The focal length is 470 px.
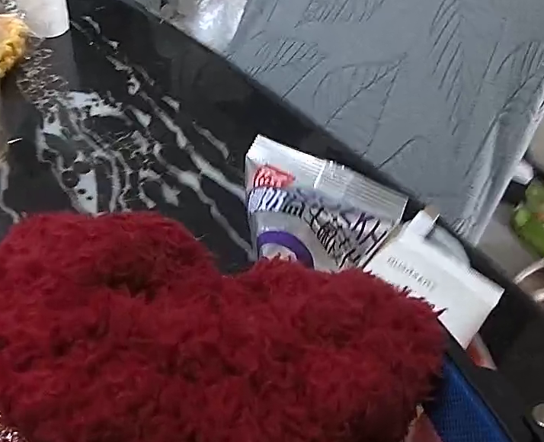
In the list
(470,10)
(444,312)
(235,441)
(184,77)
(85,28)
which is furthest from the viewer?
(470,10)

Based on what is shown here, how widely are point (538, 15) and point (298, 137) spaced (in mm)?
276

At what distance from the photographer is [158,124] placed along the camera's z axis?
26.8 cm

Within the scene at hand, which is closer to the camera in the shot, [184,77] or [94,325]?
[94,325]

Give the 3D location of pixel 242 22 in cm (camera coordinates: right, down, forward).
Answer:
(-3.5, -26.5, 58.8)

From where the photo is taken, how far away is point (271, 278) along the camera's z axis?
99 mm

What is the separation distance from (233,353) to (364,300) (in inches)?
1.21

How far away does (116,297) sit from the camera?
0.263 ft

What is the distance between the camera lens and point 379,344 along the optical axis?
0.089 m

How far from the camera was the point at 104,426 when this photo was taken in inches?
2.59

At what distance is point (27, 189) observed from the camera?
22.1 centimetres

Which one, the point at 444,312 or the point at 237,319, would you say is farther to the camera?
the point at 444,312

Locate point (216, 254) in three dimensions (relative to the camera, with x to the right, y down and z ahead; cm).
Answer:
(-2.4, 1.5, 20.8)

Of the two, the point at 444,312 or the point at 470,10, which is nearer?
the point at 444,312

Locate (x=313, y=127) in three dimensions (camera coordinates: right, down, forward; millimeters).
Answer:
(26, -57, 284)

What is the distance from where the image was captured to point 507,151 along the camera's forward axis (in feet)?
1.338

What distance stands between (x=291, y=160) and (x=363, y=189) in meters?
0.030

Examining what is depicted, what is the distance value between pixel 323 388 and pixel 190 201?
0.530ft

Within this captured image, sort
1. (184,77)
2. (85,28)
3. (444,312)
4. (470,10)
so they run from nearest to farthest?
(444,312), (184,77), (85,28), (470,10)

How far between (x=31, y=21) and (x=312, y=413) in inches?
15.00

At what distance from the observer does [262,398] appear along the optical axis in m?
0.077

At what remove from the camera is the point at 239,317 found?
0.280 feet

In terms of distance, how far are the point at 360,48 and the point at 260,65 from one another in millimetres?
144
